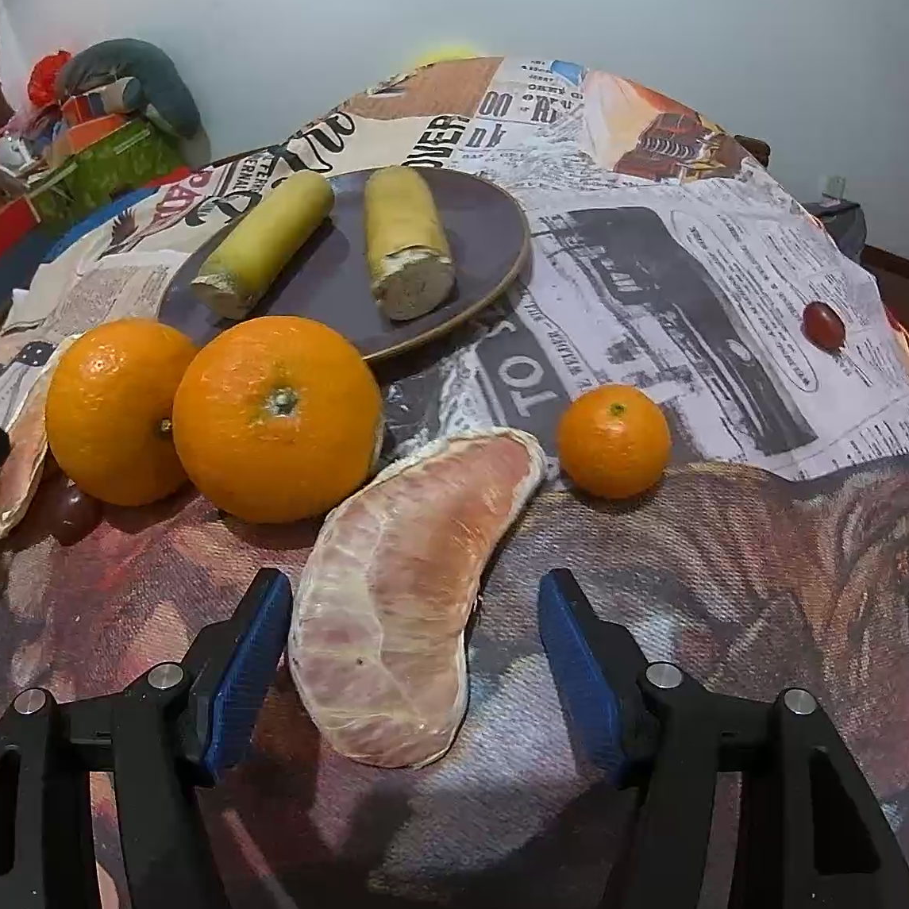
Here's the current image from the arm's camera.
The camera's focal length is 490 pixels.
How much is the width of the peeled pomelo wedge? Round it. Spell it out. four centimetres
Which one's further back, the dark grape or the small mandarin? the dark grape
